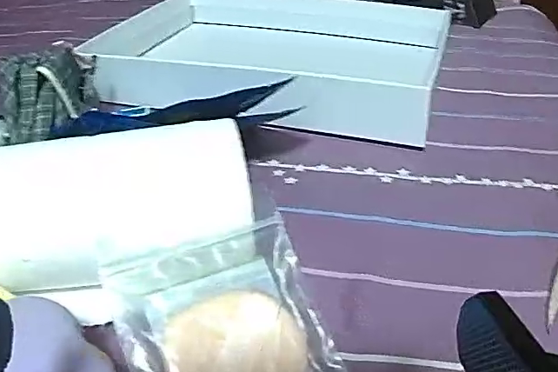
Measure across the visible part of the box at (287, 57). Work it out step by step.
Actual size: about 27.9 cm
Opposite edges: (104, 31), (436, 79)
Size in pixels = sqrt((436 - 104)^2 + (79 - 31)^2) = 335 px
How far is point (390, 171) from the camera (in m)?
0.299
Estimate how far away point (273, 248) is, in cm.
20.8
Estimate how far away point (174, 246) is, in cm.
20.6
